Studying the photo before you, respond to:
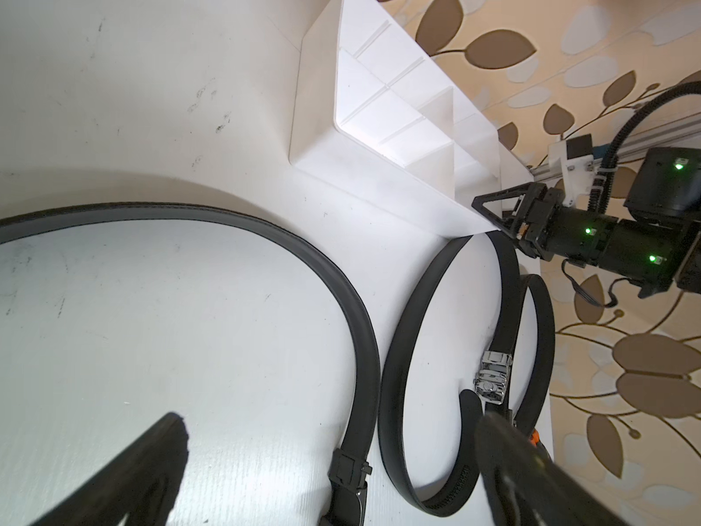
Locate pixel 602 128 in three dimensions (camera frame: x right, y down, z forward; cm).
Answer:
(54.9, -27.6, 67.7)

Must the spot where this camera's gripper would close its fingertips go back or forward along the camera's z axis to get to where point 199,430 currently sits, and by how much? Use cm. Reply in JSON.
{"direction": "forward", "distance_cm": 12.0}

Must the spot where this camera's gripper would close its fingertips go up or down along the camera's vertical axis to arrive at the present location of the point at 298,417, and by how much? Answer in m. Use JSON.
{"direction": "down", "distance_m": 0.085}

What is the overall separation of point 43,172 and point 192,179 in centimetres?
8.8

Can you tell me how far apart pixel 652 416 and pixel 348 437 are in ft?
2.29

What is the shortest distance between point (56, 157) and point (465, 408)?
0.52m

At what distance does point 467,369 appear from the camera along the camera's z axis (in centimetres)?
47.4

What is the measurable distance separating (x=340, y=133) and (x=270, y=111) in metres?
0.10

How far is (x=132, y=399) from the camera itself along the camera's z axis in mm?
190

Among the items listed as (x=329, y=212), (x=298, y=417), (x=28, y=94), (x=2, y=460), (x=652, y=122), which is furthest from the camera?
(x=652, y=122)

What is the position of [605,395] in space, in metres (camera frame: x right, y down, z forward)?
(0.555, 0.272, 0.680)

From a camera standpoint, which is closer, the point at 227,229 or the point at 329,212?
the point at 227,229

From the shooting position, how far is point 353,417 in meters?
0.31

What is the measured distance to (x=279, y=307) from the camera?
0.27 metres

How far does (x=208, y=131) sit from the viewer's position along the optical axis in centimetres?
24.5

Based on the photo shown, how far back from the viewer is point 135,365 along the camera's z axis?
0.19 m

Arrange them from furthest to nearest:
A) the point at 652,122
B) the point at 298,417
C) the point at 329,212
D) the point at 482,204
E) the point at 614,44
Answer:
1. the point at 652,122
2. the point at 614,44
3. the point at 482,204
4. the point at 329,212
5. the point at 298,417

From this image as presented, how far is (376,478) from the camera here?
326 millimetres

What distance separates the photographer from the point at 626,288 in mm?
691

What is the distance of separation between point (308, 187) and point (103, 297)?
0.648 feet

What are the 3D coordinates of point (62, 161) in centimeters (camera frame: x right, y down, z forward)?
(-18.9, -6.2, 18.0)

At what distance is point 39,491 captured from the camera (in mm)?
157

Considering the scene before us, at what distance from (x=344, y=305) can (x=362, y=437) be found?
4.79 inches

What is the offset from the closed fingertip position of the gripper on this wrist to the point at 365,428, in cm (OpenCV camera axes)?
(2.0, 10.3, 19.8)

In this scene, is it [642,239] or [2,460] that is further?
[642,239]

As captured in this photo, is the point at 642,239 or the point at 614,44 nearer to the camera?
the point at 642,239

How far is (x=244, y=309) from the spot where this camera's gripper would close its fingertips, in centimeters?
17.6
